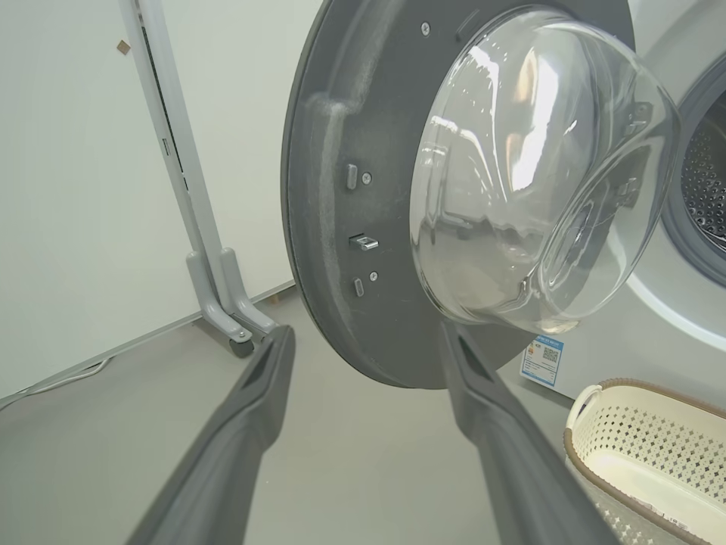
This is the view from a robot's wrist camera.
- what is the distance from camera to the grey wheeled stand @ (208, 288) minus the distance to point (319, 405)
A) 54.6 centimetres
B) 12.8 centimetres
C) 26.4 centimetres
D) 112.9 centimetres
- C) 26.4 centimetres
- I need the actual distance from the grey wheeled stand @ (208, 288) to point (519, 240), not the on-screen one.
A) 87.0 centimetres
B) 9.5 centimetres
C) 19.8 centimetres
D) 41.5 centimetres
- A) 87.0 centimetres
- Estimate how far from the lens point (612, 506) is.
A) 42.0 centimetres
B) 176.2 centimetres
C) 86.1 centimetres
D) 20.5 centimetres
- A) 42.0 centimetres
